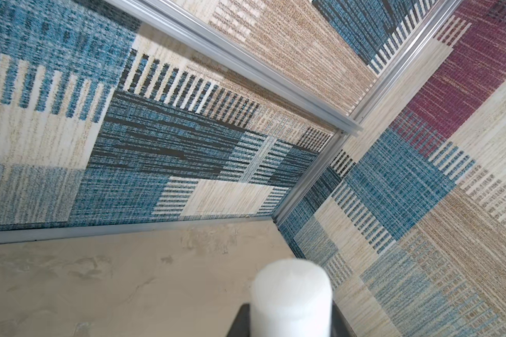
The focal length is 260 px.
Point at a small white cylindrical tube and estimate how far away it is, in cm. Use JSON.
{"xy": [290, 289], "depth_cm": 7.1}
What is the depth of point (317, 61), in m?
0.539
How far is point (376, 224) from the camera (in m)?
0.701
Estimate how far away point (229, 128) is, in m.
0.538
